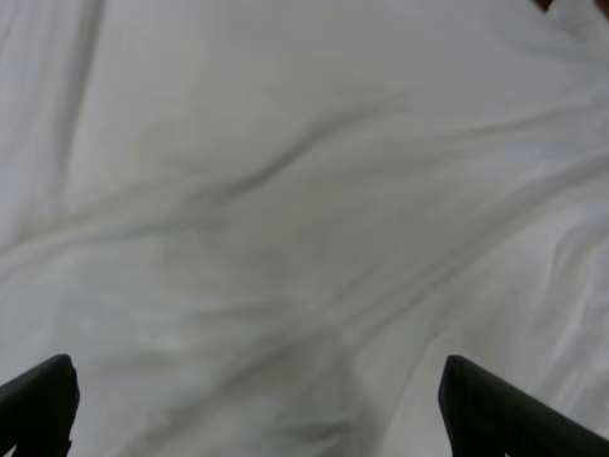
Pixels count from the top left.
- TCP advance needed to reach the fabric seen at 259,201: 6.4 inches
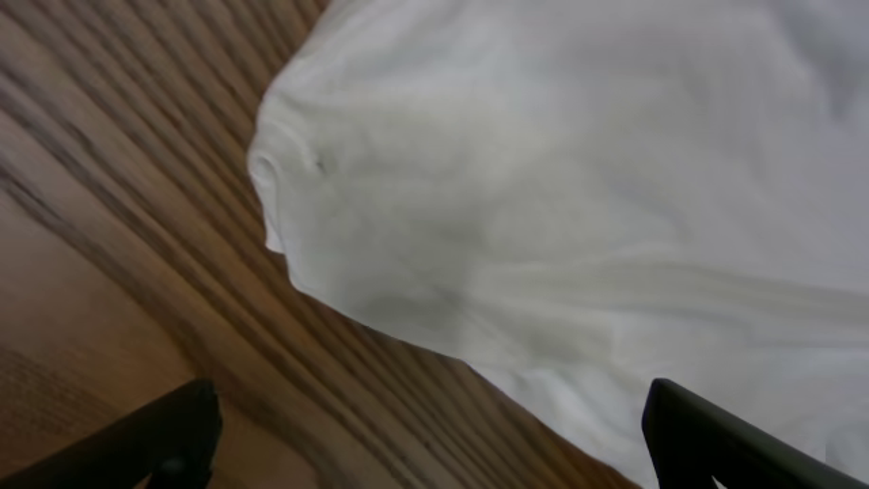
- TCP advance needed to reach the fabric seen at 560,174: 3.7 inches
